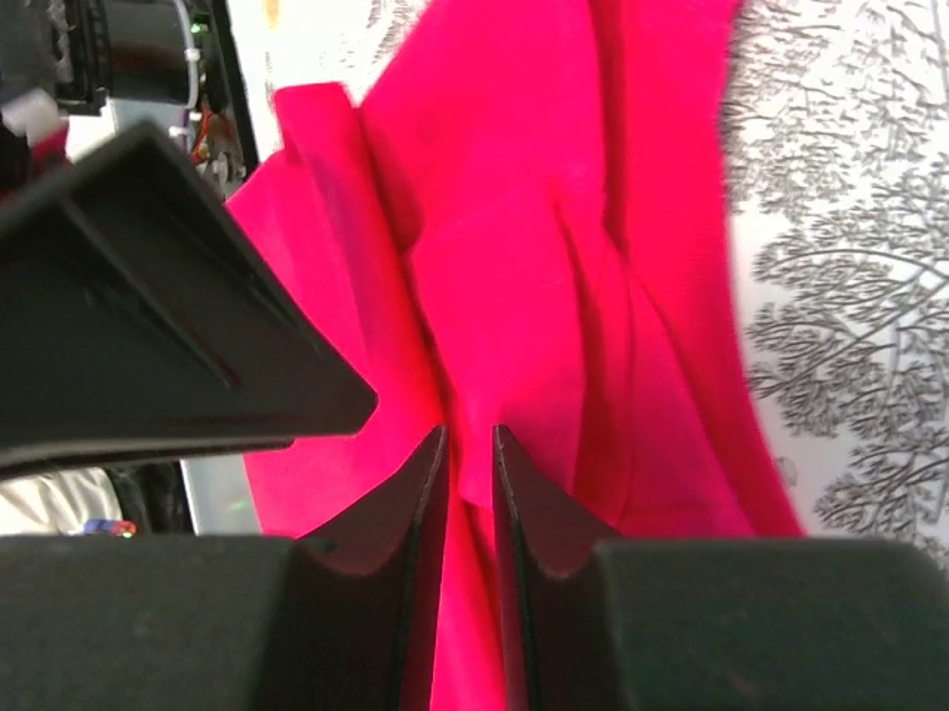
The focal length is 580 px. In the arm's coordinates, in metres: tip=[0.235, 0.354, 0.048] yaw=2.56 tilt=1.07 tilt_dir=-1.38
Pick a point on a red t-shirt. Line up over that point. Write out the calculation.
Red t-shirt: pixel (504, 282)
Going straight down, the gripper lands at: (523, 423)
Gap right in the picture ~ -0.011 m
Gap up in the picture ~ 0.038 m
Picture right, in the arm's axes = (cos(yaw), sin(yaw)) = (cos(2.56), sin(2.56)) = (-0.836, 0.549)
Picture up, in the arm's axes = (-sin(yaw), cos(yaw)) = (-0.549, -0.836)
Move = gap right * picture right + gap up * picture up = -0.011 * (-0.836, 0.549) + 0.038 * (-0.549, -0.836) = (-0.012, -0.038) m
New position = tip + move = (0.235, 0.354) + (-0.012, -0.038) = (0.223, 0.316) m
Length of the move = sqrt((-0.012)**2 + (-0.038)**2) = 0.040 m
Lined up already (within 0.02 m)? 0.040 >= 0.02, so no
